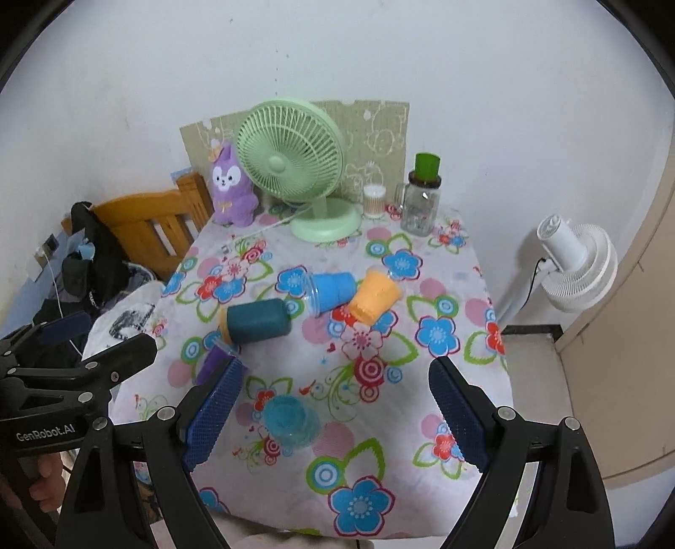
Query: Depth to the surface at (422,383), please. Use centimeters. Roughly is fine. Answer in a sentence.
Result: The distance between the lens and the surface at (422,383) is 36 cm.
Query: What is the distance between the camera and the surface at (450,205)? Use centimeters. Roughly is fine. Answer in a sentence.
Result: From where the picture was taken, the surface at (450,205) is about 66 cm away.
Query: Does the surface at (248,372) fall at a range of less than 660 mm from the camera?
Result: yes
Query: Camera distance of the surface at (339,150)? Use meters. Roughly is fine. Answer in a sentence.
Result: The distance between the lens and the surface at (339,150) is 0.38 m.
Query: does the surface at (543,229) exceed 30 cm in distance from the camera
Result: yes
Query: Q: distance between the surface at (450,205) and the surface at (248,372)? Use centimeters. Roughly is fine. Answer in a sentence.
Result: The distance of the surface at (450,205) from the surface at (248,372) is about 65 cm.
